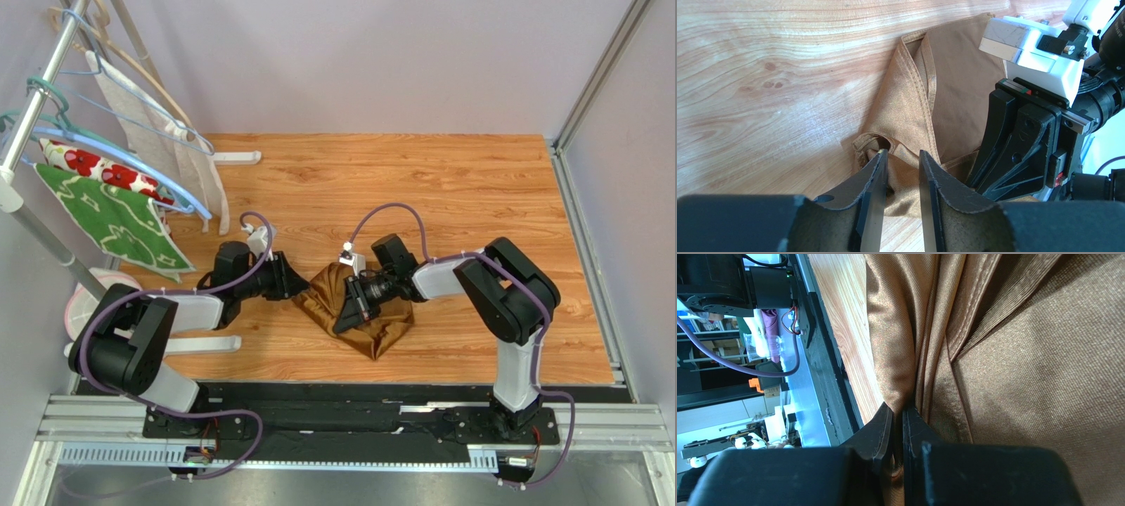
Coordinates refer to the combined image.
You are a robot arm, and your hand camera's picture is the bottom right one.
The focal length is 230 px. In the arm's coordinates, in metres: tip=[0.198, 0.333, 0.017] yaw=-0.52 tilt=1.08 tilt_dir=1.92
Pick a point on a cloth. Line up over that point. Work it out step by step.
Cloth: pixel (1018, 359)
Going straight down, the gripper lands at: (911, 401)
Offset right in the picture ≈ 0.071 m
Offset up in the picture ≈ 0.042 m
Picture right, in the arm's axes = (cos(yaw), sin(yaw)) = (cos(-0.52), sin(-0.52)) = (0.868, -0.497)
Picture up, in the arm's axes = (-sin(yaw), cos(yaw)) = (0.497, 0.868)
Move = offset right * picture right + offset up * picture up = 0.071 * (0.868, -0.497) + 0.042 * (0.497, 0.868) = (0.083, 0.001) m
New position = tip + move = (0.198, 0.333) + (0.083, 0.001) = (0.281, 0.334) m
Distance to move = sqrt(0.083^2 + 0.001^2) = 0.083 m
Already lined up (within 0.02 m)? 0.083 >= 0.02, so no
